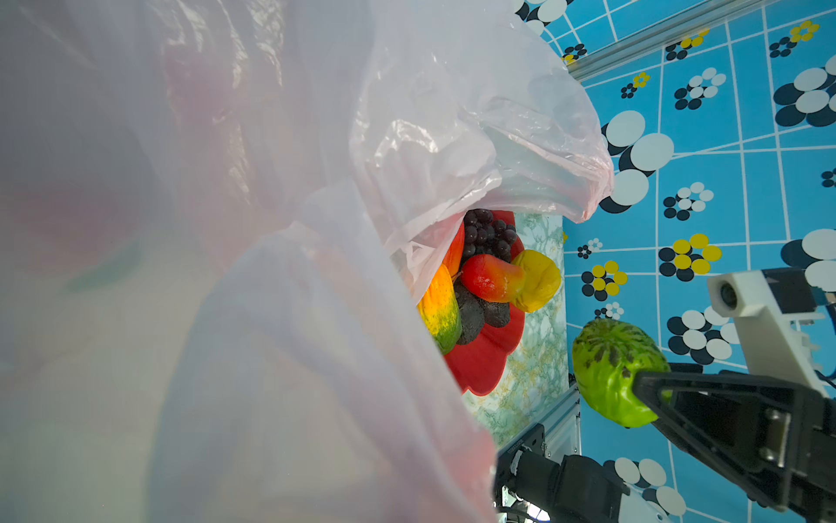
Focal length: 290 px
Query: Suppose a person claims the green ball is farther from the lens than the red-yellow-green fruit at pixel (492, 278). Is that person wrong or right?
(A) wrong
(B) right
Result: (A) wrong
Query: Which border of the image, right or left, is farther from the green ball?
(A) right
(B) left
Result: (B) left
